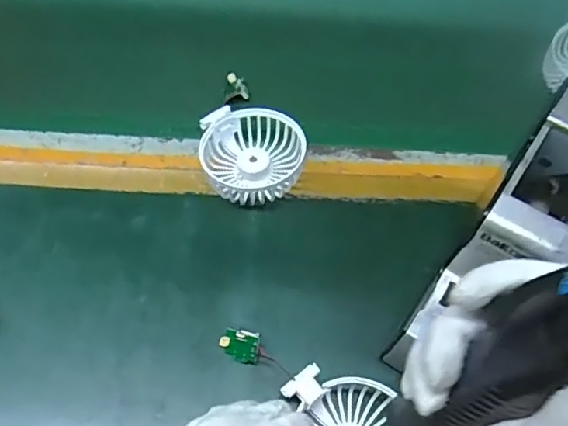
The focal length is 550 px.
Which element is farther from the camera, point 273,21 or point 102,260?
point 273,21

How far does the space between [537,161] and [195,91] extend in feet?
1.163

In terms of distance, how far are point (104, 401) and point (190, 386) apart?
0.224 feet

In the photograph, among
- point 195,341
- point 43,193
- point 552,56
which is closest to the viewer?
point 195,341

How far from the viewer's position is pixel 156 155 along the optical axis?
0.505m

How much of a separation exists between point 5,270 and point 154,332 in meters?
0.147

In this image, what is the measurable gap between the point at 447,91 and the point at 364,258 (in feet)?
0.733

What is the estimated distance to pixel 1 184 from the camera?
48.6cm

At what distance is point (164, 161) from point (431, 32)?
29.7 cm

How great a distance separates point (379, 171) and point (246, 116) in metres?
0.127

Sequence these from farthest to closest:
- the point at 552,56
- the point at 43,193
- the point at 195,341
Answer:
the point at 552,56 > the point at 43,193 > the point at 195,341

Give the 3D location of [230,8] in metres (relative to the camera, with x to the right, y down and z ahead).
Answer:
(-0.058, -0.210, 0.605)

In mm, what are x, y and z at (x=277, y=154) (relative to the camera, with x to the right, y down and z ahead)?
(-8, -49, 492)

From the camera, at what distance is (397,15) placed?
0.598m

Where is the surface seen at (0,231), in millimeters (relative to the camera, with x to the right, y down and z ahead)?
(-252, 16, 468)

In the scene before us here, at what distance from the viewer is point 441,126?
58.7 centimetres

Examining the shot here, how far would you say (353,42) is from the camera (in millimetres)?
601

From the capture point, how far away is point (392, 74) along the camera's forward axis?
0.596 metres

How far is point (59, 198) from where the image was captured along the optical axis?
18.87 inches

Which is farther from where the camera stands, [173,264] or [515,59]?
[515,59]

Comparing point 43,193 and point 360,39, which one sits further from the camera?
point 360,39

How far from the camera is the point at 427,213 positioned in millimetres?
480

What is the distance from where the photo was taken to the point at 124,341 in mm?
424
